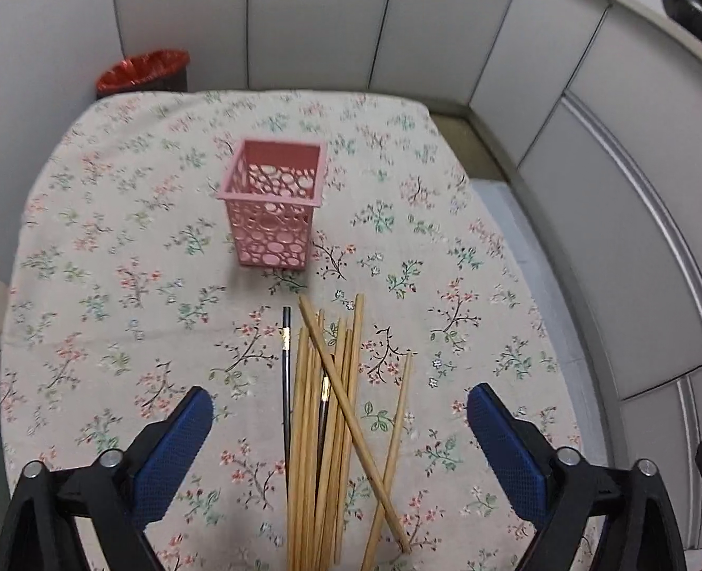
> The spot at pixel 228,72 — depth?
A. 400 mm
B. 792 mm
B. 792 mm
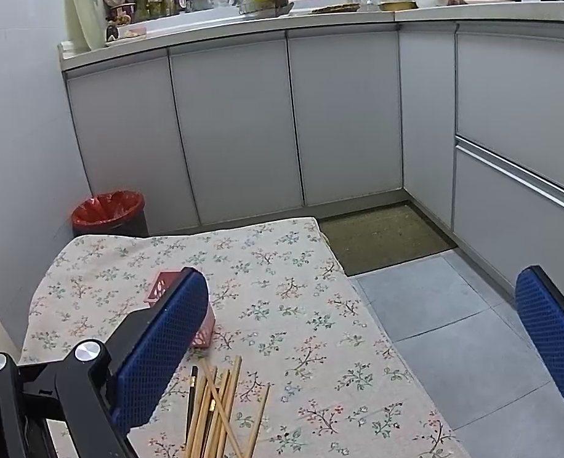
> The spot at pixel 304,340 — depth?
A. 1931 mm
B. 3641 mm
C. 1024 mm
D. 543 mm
D. 543 mm
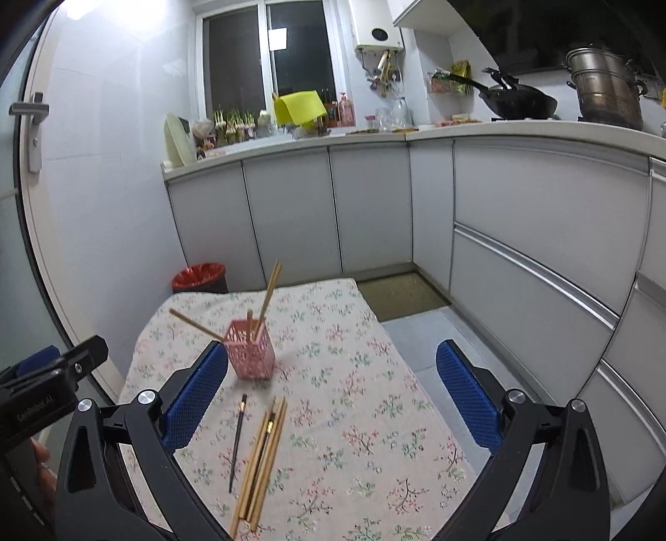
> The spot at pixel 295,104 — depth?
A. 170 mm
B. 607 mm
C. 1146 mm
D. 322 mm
C. 1146 mm
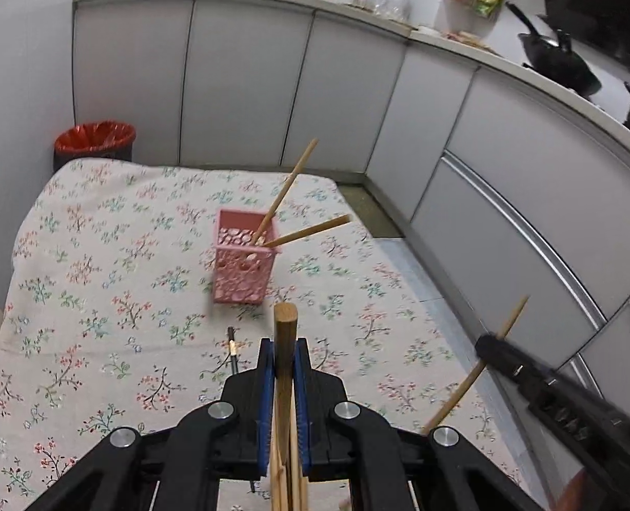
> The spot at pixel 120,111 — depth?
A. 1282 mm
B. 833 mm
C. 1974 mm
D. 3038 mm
B. 833 mm
